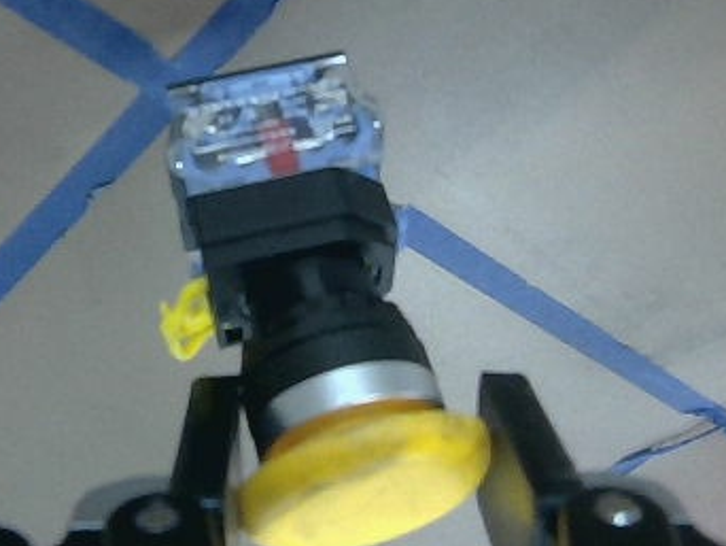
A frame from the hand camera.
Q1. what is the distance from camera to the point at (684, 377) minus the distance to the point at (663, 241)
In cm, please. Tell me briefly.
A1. 5.7cm behind.

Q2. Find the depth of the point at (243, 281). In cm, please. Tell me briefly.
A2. Somewhere near 15.4cm.

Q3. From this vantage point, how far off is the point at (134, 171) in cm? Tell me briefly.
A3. That's 21.2cm.

